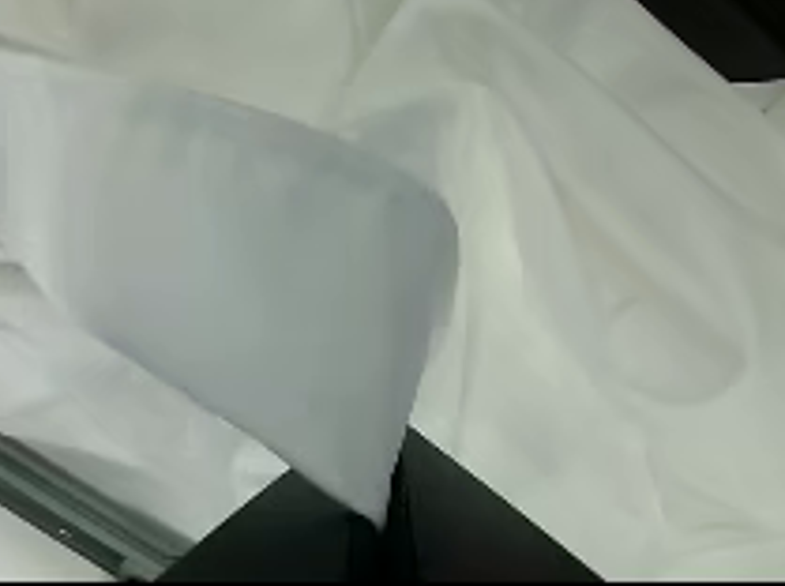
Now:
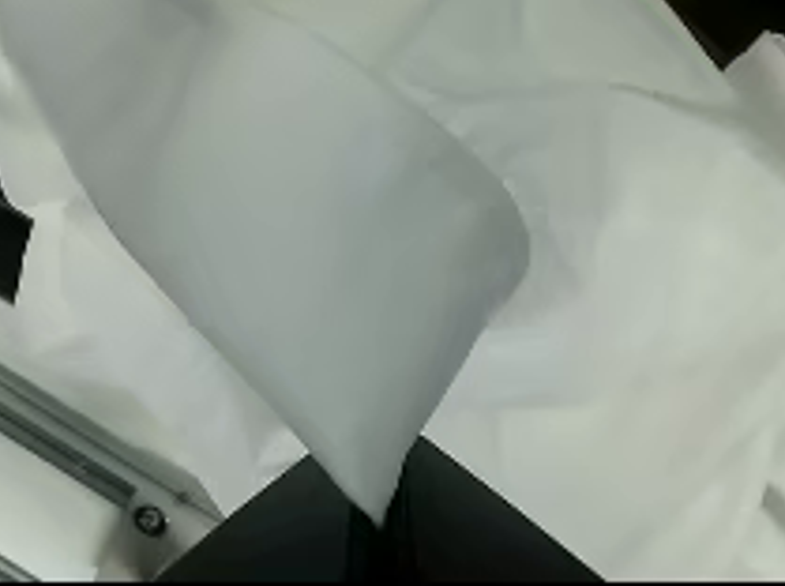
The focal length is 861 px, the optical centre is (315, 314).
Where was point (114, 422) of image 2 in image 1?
[100, 483]
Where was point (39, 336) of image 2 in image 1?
[4, 395]
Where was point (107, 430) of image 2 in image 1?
[93, 491]
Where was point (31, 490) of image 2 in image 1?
[27, 548]
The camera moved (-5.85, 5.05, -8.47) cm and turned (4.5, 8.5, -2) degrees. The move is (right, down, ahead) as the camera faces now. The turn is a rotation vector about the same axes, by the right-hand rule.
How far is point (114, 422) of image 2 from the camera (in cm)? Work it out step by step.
Match in image 1: (100, 483)
Lens distortion: small
Corrected for the turn = (100, 483) rotated by (-4.5, -8.5, 2) degrees = (-55, 555)
Parallax in x = -55 - 114 = -169 px
Pixels from centre = -55 - 315 = -370 px
Depth = (focal length * move right - pixels from centre * move ahead) / parallax = (861 * (-5.85) - (-370) * (-8.47)) / (-169) = (-5036.85 - 3133.9) / (-169) = -8170.75 / (-169) = 48.3 cm
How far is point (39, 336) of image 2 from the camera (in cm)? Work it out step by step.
Match in image 1: (4, 395)
Lens distortion: small
Corrected for the turn = (4, 395) rotated by (-4.5, -8.5, 2) degrees = (-158, 458)
Parallax in x = -158 - 39 = -197 px
Pixels from centre = -158 - 315 = -473 px
Depth = (focal length * move right - pixels from centre * move ahead) / parallax = (861 * (-5.85) - (-473) * (-8.47)) / (-197) = (-5036.85 - 4006.31) / (-197) = -9043.16 / (-197) = 45.9 cm
